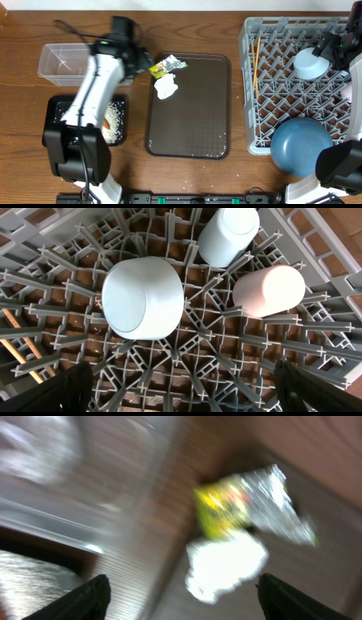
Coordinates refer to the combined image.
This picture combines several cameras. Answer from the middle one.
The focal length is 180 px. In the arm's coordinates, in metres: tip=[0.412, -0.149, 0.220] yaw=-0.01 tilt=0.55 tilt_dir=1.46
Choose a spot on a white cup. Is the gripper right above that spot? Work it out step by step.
White cup: at (268, 290)
Going straight down, the gripper lands at: (171, 344)
Offset right in the picture ~ 0.114 m
Offset up in the picture ~ 0.073 m
Picture right, in the arm's axes = (cos(yaw), sin(yaw)) = (cos(-0.01), sin(-0.01)) = (1.000, -0.010)
Picture up, in the arm's axes = (-sin(yaw), cos(yaw)) = (0.010, 1.000)
Move = offset right * picture right + offset up * picture up = 0.114 * (1.000, -0.010) + 0.073 * (0.010, 1.000) = (0.115, 0.072) m
Goal = tip + move = (0.412, -0.149) + (0.115, 0.072) = (0.527, -0.077) m
Distance to move = sqrt(0.115**2 + 0.072**2) = 0.136 m
Lined up (within 0.02 m)? 0.136 >= 0.02, so no
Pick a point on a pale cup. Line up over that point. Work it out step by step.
Pale cup: at (227, 233)
Going straight down, the gripper lands at: (171, 344)
Offset right in the picture ~ 0.070 m
Offset up in the picture ~ 0.150 m
Picture right, in the arm's axes = (cos(yaw), sin(yaw)) = (cos(-0.01), sin(-0.01)) = (1.000, -0.010)
Picture up, in the arm's axes = (-sin(yaw), cos(yaw)) = (0.010, 1.000)
Move = offset right * picture right + offset up * picture up = 0.070 * (1.000, -0.010) + 0.150 * (0.010, 1.000) = (0.072, 0.149) m
Goal = tip + move = (0.412, -0.149) + (0.072, 0.149) = (0.484, 0.000) m
Distance to move = sqrt(0.072**2 + 0.149**2) = 0.165 m
Lined up to begin with (within 0.02 m)? 0.165 >= 0.02, so no
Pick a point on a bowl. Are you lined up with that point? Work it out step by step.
Bowl: at (143, 298)
Going straight down, the gripper lands at: (171, 344)
Offset right in the picture ~ -0.035 m
Offset up in the picture ~ 0.059 m
Picture right, in the arm's axes = (cos(yaw), sin(yaw)) = (cos(-0.01), sin(-0.01)) = (1.000, -0.010)
Picture up, in the arm's axes = (-sin(yaw), cos(yaw)) = (0.010, 1.000)
Move = offset right * picture right + offset up * picture up = -0.035 * (1.000, -0.010) + 0.059 * (0.010, 1.000) = (-0.034, 0.059) m
Goal = tip + move = (0.412, -0.149) + (-0.034, 0.059) = (0.378, -0.090) m
Distance to move = sqrt((-0.034)**2 + 0.059**2) = 0.068 m
Lined up (within 0.02 m)? 0.068 >= 0.02, so no
